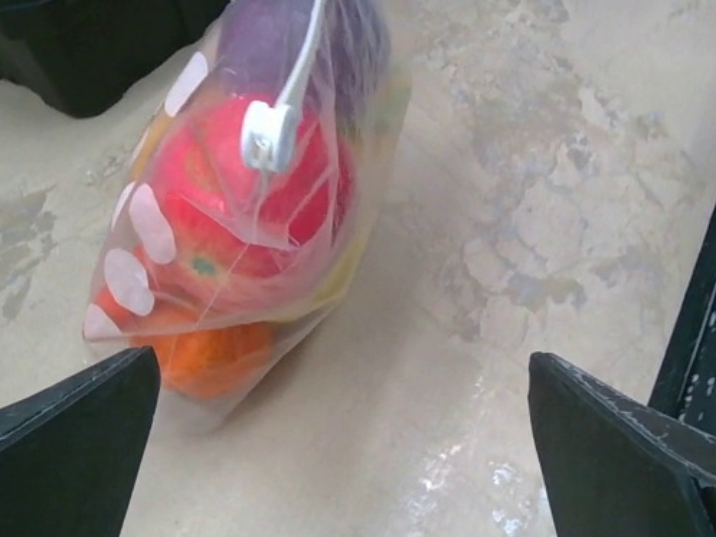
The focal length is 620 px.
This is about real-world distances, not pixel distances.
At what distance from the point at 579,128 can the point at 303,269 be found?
1.057 ft

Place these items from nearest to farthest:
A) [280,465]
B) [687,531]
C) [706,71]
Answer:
1. [687,531]
2. [280,465]
3. [706,71]

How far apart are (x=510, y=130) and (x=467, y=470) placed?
0.869 ft

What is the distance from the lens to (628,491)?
0.298ft

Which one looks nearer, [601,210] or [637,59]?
[601,210]

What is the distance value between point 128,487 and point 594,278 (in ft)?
1.053

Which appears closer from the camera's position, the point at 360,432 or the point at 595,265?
the point at 360,432

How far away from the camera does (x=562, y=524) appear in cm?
12.1

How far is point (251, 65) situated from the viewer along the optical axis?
0.225 m

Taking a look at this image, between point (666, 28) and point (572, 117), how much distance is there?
0.156 metres

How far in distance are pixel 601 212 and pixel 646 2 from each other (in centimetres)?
27.6

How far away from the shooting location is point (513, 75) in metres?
0.510

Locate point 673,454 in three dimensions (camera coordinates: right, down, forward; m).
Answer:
(0.044, 0.026, 0.085)

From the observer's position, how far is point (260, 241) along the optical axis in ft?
0.702

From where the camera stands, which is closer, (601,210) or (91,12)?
(601,210)

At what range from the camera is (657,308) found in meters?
0.367

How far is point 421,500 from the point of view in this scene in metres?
0.311

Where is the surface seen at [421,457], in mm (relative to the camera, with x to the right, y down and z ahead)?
(33, 98, 324)

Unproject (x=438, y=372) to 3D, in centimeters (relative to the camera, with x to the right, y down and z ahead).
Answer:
(4.6, 5.9, 35.3)

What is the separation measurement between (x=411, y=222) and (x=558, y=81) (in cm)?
19.2

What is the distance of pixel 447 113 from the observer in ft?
1.600

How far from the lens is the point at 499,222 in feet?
1.366

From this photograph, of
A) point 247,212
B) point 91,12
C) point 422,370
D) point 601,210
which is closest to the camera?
point 247,212
